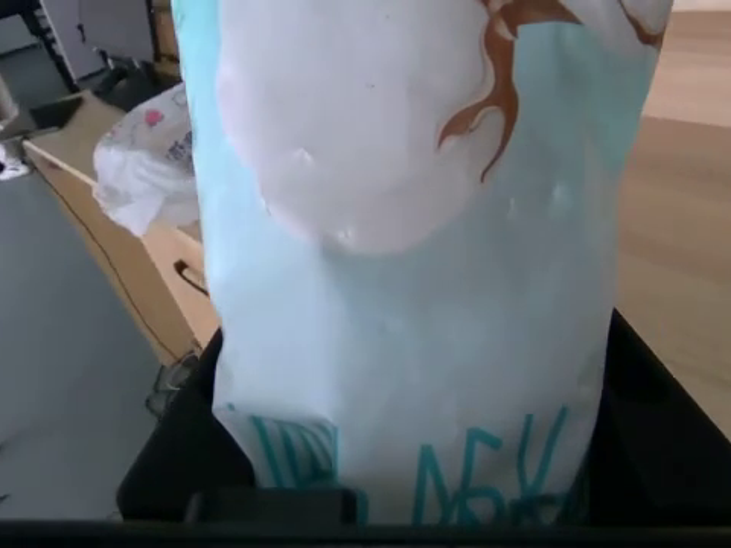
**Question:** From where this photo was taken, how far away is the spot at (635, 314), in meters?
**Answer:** Approximately 0.384 meters.

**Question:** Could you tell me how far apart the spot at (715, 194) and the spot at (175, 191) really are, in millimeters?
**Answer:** Straight line: 590 millimeters.

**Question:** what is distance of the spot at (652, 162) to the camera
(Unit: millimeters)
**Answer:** Depth: 536 millimeters.

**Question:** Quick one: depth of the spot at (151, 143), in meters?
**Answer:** It's 0.769 meters away.

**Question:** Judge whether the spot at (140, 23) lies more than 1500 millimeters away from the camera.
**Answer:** nope

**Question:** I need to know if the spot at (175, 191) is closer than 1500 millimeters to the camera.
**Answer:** yep

